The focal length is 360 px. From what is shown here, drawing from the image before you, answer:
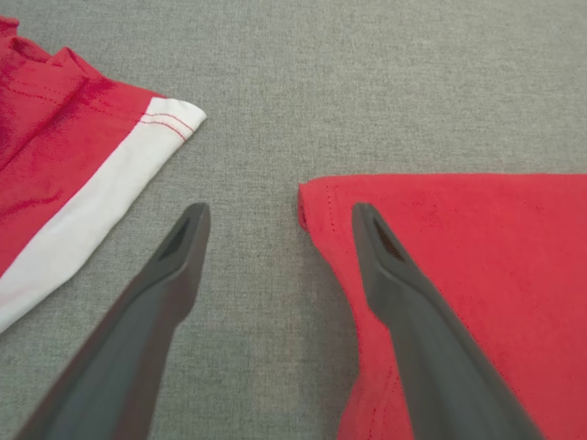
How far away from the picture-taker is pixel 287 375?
0.496ft

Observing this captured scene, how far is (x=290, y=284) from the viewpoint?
160mm

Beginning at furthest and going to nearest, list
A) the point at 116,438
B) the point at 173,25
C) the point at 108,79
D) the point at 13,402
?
the point at 173,25 → the point at 108,79 → the point at 13,402 → the point at 116,438

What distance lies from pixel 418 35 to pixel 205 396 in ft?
0.74

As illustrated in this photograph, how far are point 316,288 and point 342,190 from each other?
1.79 inches

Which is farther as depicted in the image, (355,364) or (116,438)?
(355,364)

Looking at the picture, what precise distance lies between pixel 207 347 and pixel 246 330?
18mm

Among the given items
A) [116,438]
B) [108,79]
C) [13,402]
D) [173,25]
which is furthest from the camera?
[173,25]

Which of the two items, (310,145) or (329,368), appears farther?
(310,145)

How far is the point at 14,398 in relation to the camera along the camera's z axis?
13.9 cm

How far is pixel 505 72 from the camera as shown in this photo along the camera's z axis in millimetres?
207

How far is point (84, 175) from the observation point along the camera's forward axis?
0.511 ft

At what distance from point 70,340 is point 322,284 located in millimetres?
111

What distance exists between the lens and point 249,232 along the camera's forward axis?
165 mm

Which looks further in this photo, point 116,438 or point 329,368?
point 329,368

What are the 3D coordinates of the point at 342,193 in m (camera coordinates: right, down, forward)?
(0.023, -0.013, 0.164)

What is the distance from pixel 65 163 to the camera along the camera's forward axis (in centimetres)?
15.7

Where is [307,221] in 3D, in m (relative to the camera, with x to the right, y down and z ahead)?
(0.006, 0.001, 0.159)

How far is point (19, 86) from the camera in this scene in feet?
0.50

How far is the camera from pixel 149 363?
0.07 m

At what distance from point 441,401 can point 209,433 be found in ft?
0.37

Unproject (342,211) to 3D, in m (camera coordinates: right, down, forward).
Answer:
(0.022, -0.004, 0.161)

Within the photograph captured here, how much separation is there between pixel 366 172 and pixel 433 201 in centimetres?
3.4
